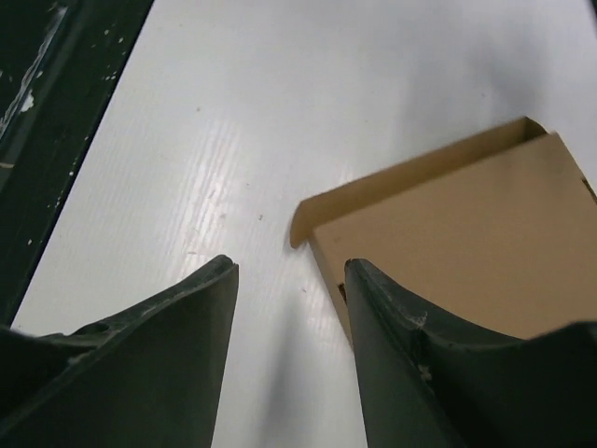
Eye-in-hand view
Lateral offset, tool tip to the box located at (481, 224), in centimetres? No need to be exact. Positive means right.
13
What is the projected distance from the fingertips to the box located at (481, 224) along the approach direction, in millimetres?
77
